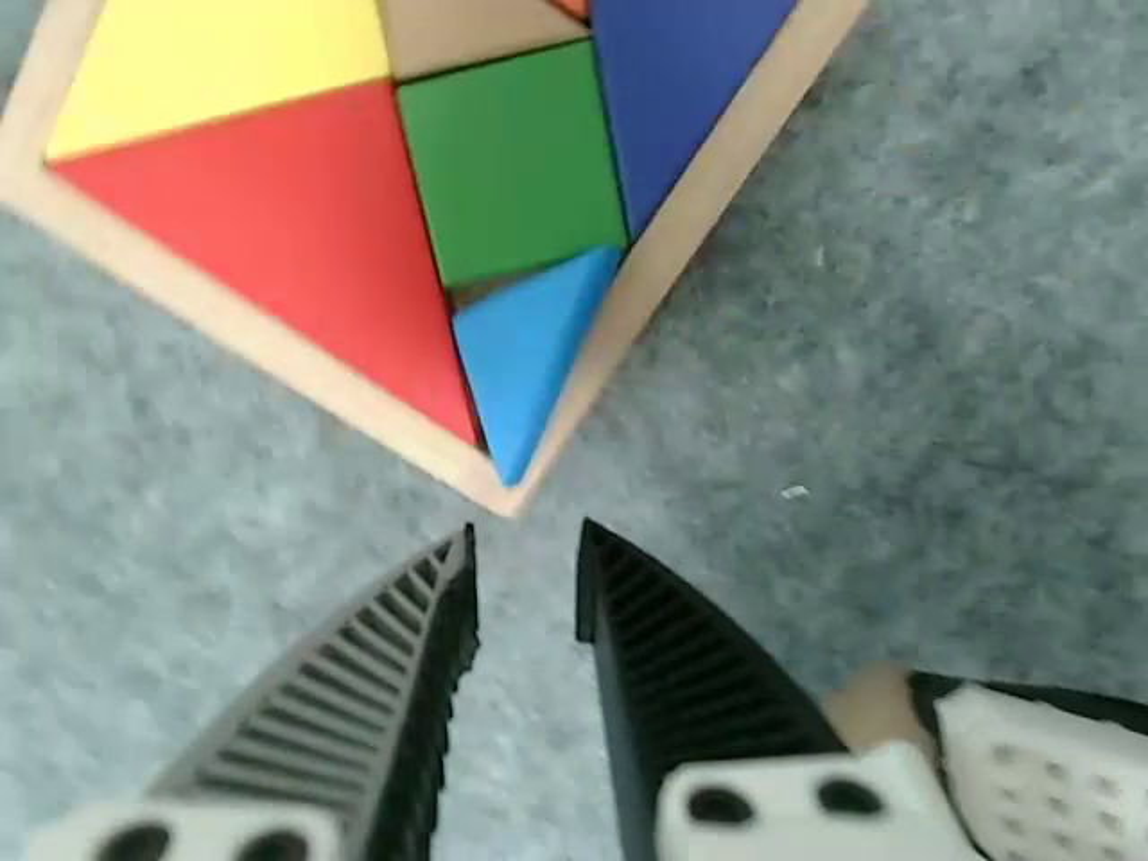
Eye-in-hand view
After a quarter turn clockwise, is the green square below or above the red triangle located at [289, 201]?
(A) below
(B) above
A
To keep a tool well away from the green square, on which side of the red triangle located at [289, 201] should it wait, right or left in the image?
(A) right
(B) left
B
